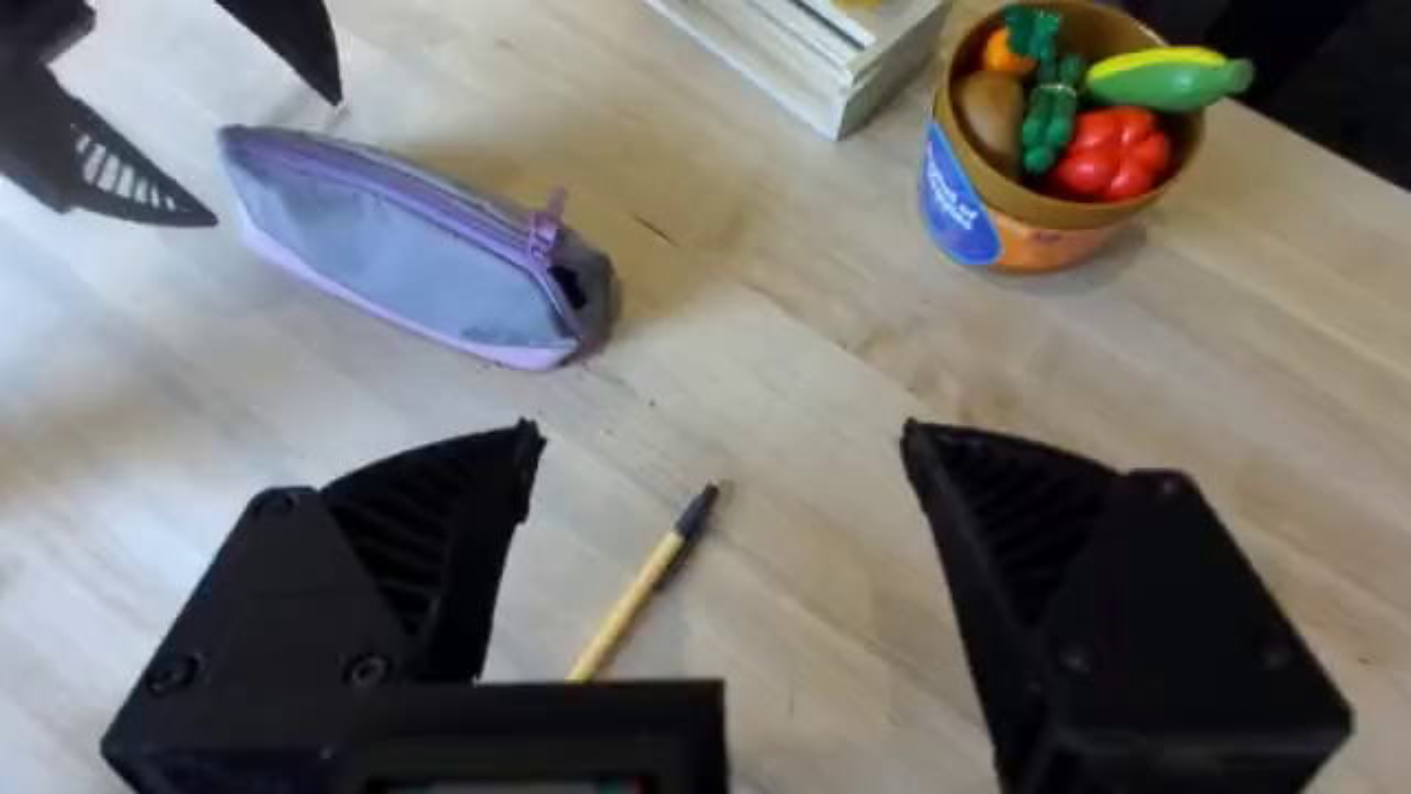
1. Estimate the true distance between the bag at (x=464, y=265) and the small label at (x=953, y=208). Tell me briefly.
From the bag at (x=464, y=265) to the small label at (x=953, y=208) it is 27.1 cm.
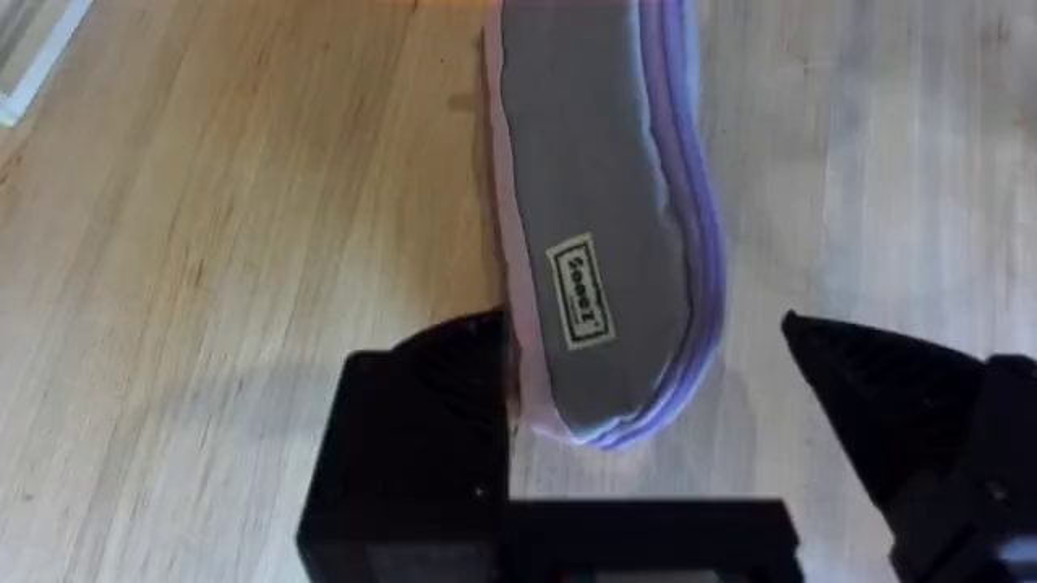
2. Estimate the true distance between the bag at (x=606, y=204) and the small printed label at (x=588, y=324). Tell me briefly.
From the bag at (x=606, y=204) to the small printed label at (x=588, y=324) it is 4.3 cm.
